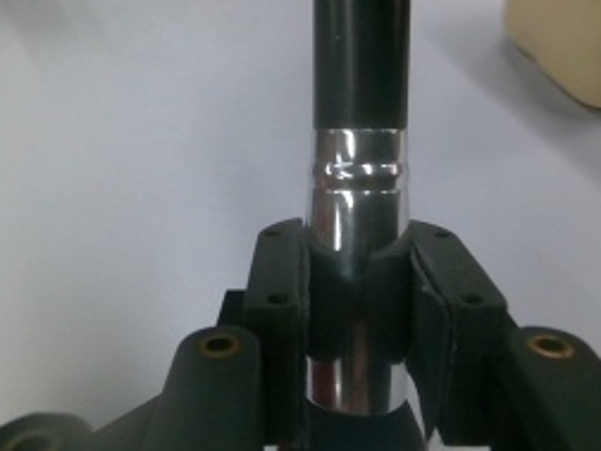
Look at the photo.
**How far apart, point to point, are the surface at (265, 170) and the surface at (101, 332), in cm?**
About 9.7 cm.

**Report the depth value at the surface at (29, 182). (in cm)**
About 25.5 cm.

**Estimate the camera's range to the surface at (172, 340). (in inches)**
About 7.8 in.

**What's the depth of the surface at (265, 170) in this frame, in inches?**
About 9.3 in.

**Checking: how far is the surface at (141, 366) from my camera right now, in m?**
About 0.194 m.

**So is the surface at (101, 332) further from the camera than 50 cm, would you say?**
Nope.

